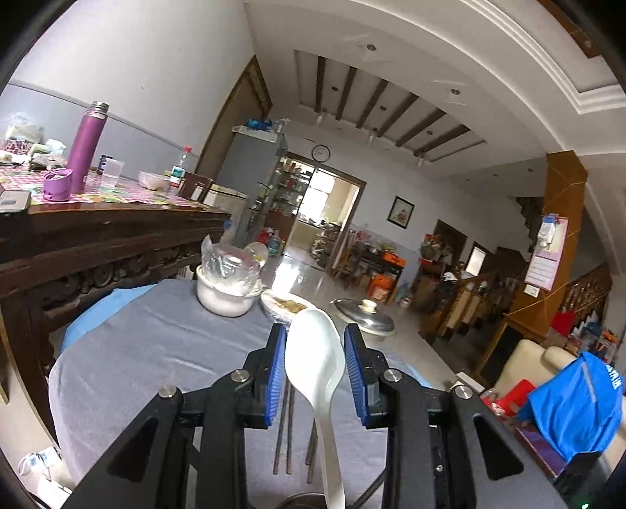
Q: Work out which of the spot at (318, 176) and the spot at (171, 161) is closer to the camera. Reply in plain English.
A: That's the spot at (171, 161).
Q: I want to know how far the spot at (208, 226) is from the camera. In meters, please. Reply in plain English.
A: Close to 0.87 meters.
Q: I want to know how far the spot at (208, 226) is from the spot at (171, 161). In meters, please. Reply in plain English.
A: I get 1.51 meters.
